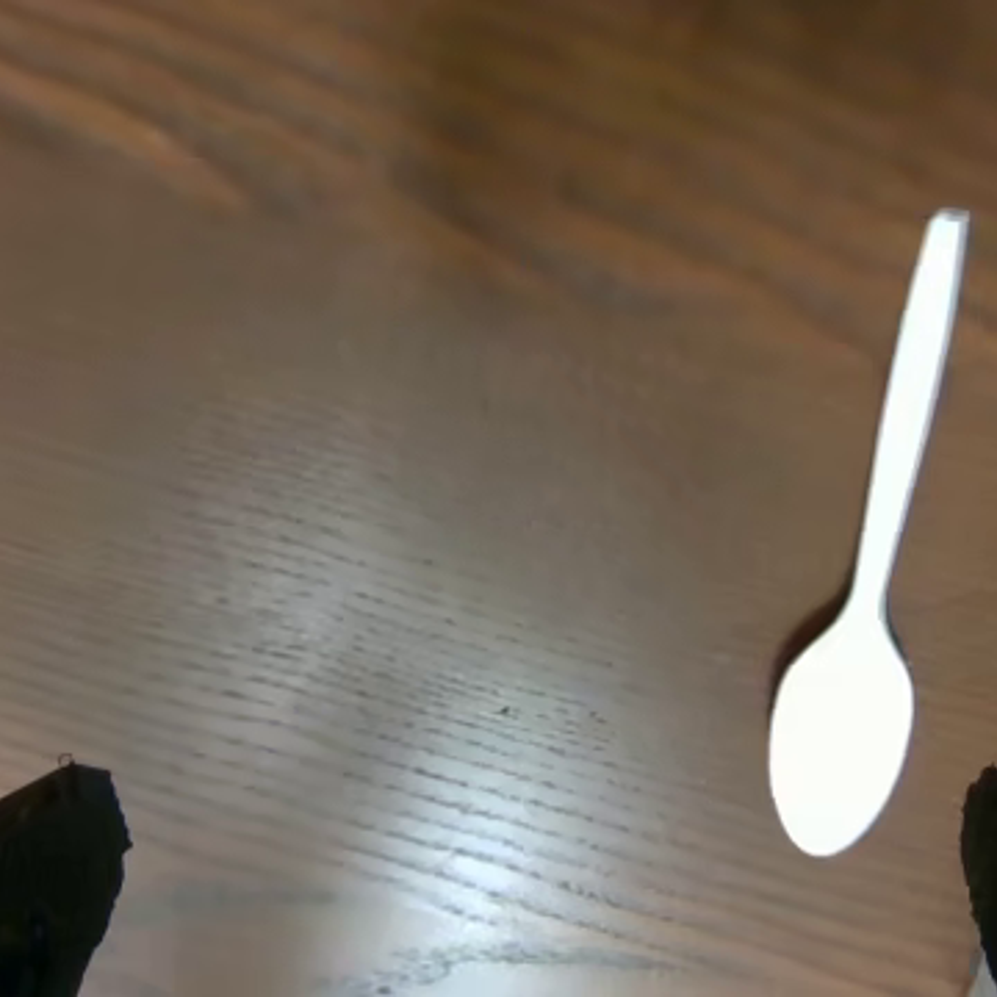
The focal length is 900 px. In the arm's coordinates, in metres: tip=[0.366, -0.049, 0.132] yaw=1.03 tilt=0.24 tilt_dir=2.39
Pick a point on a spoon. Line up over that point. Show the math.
Spoon: at (843, 707)
Spot straight below the gripper: (500, 512)
Error right in the picture ≈ 0.091 m
Error up in the picture ≈ -0.051 m
Picture right, in the arm's axes = (cos(yaw), sin(yaw)) = (cos(1.03), sin(1.03)) = (0.515, 0.857)
Picture up, in the arm's axes = (-sin(yaw), cos(yaw)) = (-0.857, 0.515)
Move = error right · picture right + error up · picture up = 0.091 · (0.515, 0.857) + (-0.051) · (-0.857, 0.515) = (0.091, 0.052) m
Goal = tip + move = (0.366, -0.049) + (0.091, 0.052) = (0.457, 0.003) m
Length of the move = √(0.091² + 0.052²) = 0.105 m
Lined up before the move (within 0.02 m)? 0.105 ≥ 0.02, so no
